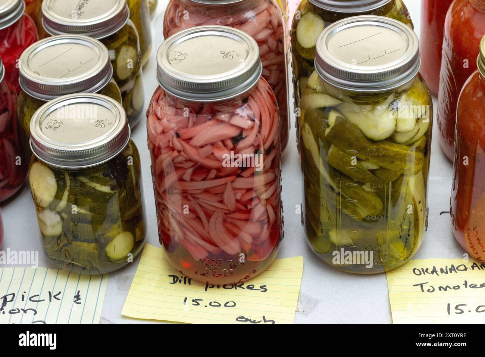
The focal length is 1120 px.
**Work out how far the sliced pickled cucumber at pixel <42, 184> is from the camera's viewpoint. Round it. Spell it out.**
eighty-two centimetres

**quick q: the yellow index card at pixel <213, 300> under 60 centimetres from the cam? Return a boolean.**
false

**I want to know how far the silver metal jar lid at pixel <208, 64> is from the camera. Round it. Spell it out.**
seventy-nine centimetres

